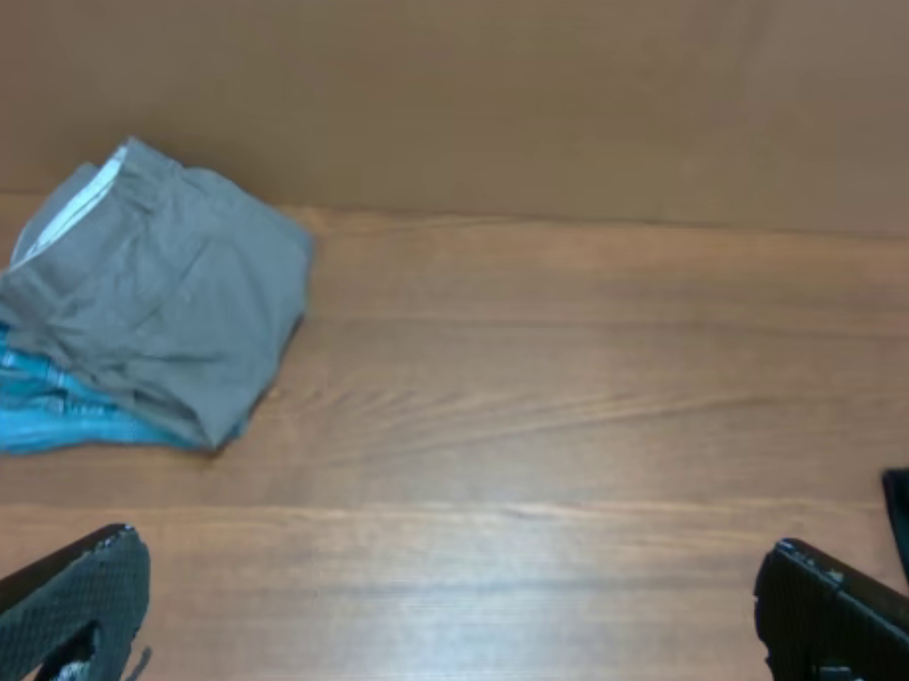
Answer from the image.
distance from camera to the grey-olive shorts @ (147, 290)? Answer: The depth is 60.0 centimetres.
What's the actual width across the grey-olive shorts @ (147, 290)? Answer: 25.7 centimetres or so.
